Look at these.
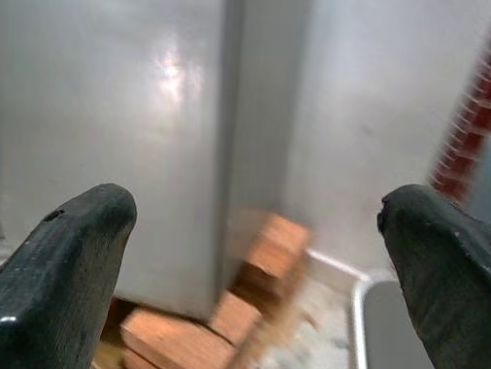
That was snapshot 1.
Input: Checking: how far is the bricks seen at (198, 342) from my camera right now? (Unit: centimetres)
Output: 72.3 centimetres
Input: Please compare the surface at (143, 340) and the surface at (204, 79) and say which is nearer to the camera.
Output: the surface at (204, 79)
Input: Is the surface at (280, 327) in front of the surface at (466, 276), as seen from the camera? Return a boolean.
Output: false
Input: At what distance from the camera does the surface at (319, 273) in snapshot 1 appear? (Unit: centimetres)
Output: 101.6 centimetres
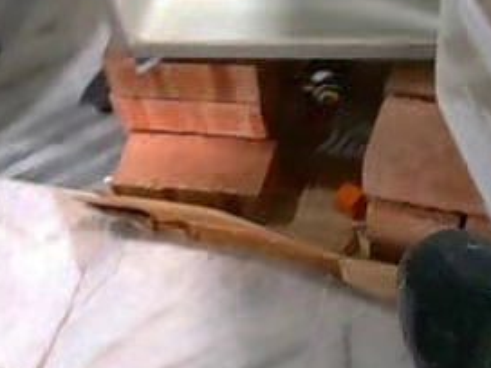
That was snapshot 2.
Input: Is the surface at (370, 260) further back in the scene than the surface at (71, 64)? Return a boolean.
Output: false
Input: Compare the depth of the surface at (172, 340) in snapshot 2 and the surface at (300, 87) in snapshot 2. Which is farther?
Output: the surface at (300, 87) in snapshot 2
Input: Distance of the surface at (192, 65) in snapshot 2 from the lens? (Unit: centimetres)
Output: 88.8 centimetres
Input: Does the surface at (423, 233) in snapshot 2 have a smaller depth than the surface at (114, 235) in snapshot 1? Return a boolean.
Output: false
